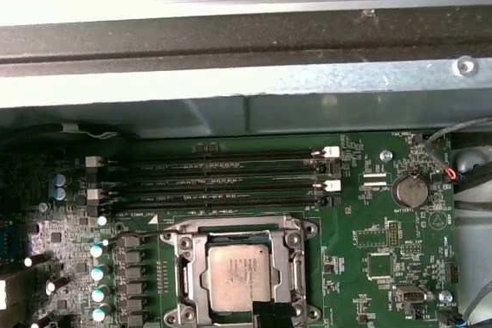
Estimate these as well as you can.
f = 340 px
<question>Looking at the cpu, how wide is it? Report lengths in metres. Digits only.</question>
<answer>0.041</answer>
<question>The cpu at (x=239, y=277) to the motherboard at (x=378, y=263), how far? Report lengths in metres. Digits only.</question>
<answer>0.092</answer>
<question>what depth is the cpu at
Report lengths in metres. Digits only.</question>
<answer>0.217</answer>
